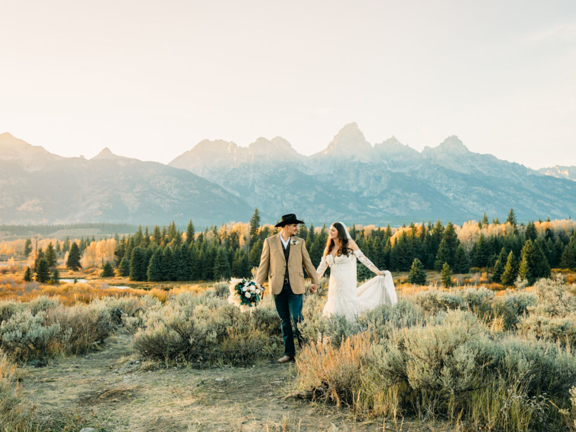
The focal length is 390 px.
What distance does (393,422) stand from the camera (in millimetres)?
4415

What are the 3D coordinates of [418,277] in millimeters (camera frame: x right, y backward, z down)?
(22851, -67790, 10879)

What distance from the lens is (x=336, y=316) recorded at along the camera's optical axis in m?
7.59

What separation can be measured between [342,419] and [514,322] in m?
6.94

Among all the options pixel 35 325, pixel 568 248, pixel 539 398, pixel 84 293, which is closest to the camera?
pixel 539 398

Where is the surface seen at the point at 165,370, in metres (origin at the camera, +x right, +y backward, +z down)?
(-2.31, -7.40, 2.93)

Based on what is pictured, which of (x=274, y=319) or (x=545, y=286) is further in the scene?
(x=545, y=286)

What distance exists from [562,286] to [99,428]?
484 inches

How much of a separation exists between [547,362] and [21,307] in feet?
39.8

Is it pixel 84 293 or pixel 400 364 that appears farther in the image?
pixel 84 293

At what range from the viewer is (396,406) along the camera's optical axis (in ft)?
14.7

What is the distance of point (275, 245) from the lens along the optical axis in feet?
23.4

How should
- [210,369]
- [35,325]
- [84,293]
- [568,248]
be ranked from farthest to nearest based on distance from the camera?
[568,248] > [84,293] > [35,325] > [210,369]

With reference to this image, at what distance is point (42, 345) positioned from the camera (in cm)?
871

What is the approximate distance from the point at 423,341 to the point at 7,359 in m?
7.65

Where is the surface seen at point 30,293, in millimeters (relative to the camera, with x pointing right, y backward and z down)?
(-19835, -30421, 6015)

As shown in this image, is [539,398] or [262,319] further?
[262,319]

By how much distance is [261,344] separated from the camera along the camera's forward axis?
26.2ft

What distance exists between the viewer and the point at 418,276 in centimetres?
6779

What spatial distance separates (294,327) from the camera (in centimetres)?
758

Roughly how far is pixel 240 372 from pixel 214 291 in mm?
7480

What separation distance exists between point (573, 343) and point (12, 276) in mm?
76946

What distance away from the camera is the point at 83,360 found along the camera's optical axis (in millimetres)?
8733
